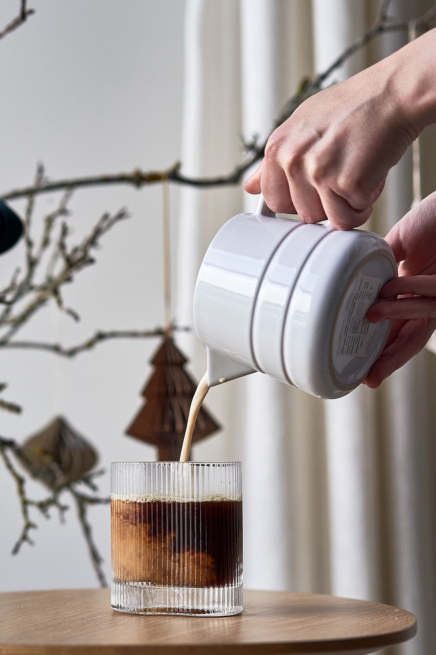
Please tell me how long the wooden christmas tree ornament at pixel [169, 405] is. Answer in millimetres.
105 millimetres

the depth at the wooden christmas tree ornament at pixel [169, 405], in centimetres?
85.9 centimetres

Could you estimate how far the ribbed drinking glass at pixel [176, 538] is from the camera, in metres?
0.625 metres

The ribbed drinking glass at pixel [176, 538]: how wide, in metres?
0.080 metres

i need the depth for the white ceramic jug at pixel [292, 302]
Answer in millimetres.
558 millimetres

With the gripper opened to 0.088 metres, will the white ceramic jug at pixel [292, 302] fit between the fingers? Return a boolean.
false

